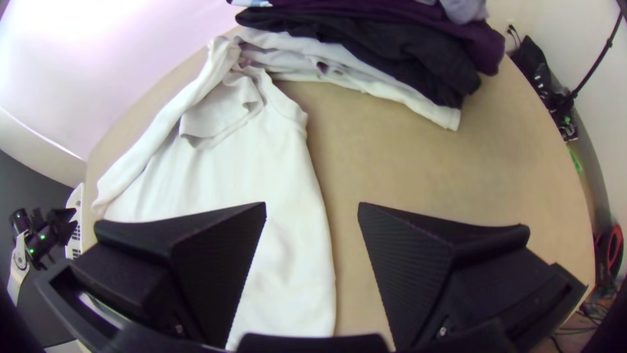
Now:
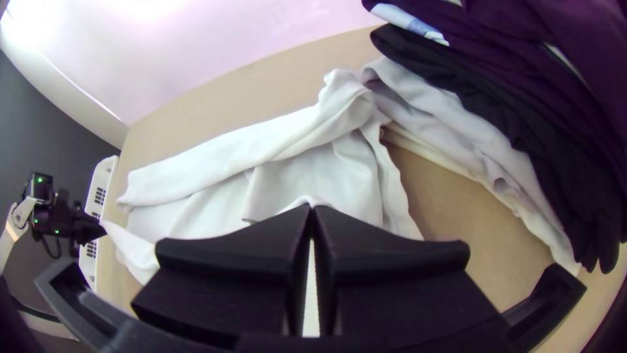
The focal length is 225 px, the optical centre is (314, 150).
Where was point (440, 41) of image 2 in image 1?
[268, 5]
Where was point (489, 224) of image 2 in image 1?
[342, 104]
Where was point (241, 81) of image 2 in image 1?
[170, 80]
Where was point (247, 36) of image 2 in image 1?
[170, 48]
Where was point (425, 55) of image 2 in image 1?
[262, 16]
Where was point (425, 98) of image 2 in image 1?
[269, 40]
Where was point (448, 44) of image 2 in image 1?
[272, 5]
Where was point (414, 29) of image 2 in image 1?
[253, 4]
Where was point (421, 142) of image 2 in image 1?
[281, 70]
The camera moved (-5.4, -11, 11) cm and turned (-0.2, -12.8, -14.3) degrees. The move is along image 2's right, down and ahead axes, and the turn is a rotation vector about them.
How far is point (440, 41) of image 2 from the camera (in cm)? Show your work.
Same point in image 1: (268, 5)
Lens distortion: too large to triangulate
Depth ≈ 13.9 cm
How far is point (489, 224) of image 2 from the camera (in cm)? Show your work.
Same point in image 1: (342, 104)
Lens distortion: too large to triangulate
Depth ≈ 15.4 cm
